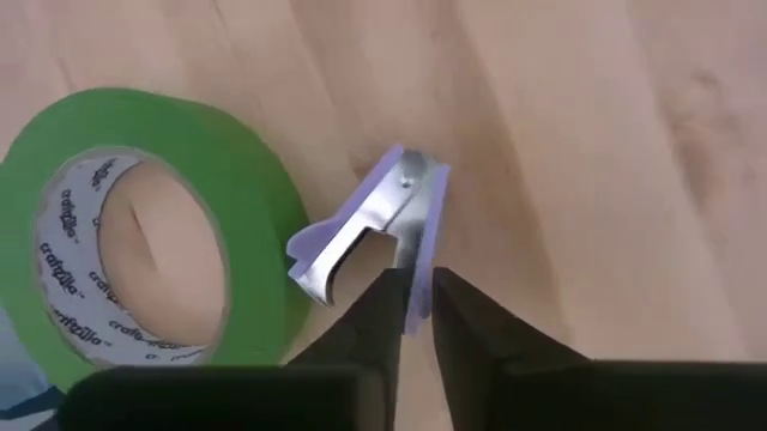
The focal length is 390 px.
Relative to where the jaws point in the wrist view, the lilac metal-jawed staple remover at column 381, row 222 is 1.4 centimetres up.
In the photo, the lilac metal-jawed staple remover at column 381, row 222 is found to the left of the gripper.
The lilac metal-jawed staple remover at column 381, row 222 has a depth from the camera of 11.6 centimetres.
